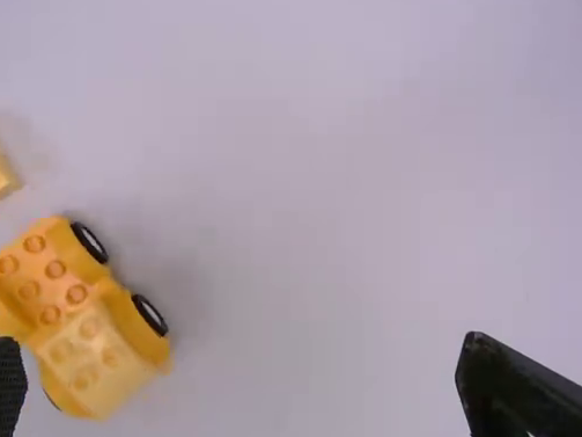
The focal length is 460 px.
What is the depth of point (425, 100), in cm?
27.2
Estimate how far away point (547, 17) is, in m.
0.287
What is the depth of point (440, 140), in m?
0.272
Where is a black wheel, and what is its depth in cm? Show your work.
Position in the image: (91, 245)
Endpoints: (74, 223), (106, 262)
Apparent size = √((106 - 74)² + (262 - 223)²) = 50 px
True size ≈ 2.5 cm
Distance from the camera = focal length · true size / apparent size = 460 · 2.5 / 50 = 23.0 cm
